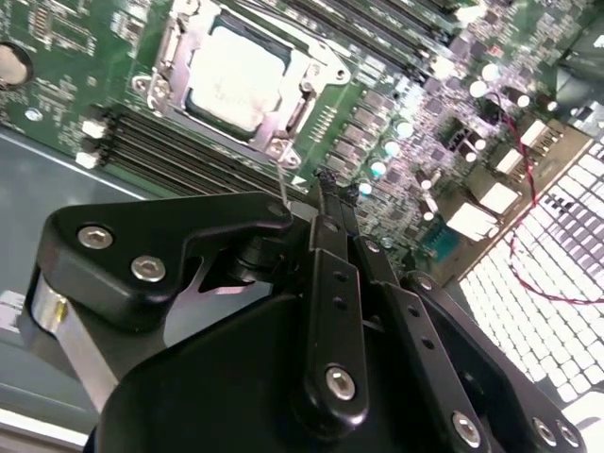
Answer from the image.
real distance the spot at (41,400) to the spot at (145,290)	9.0 cm
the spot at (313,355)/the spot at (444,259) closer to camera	the spot at (313,355)
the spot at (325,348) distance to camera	6.7 cm
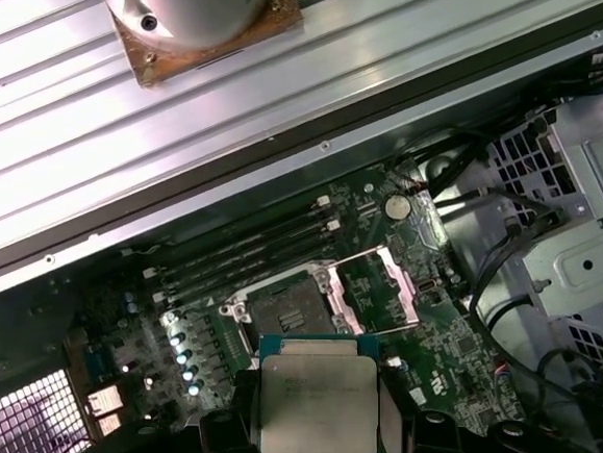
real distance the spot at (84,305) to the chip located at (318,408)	25.7 cm
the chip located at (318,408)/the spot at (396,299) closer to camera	the chip located at (318,408)
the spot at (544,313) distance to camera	25.6 cm
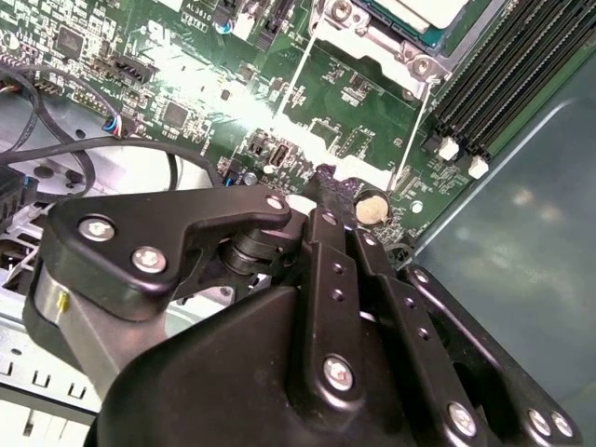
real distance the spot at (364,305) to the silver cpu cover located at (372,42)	12.6 cm
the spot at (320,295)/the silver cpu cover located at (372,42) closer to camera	the spot at (320,295)
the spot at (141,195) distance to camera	8.8 cm
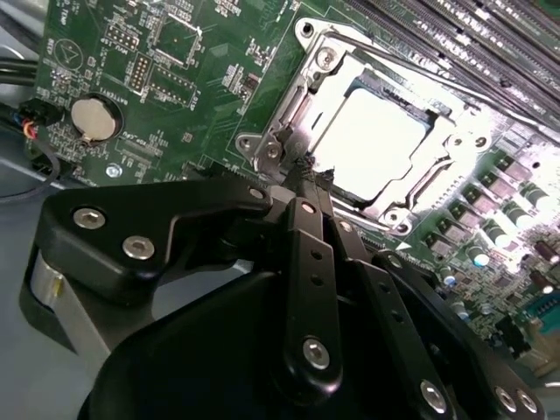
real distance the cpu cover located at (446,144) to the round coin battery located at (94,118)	16.0 cm
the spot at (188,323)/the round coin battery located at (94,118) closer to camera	the spot at (188,323)
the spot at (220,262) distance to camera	10.7 cm
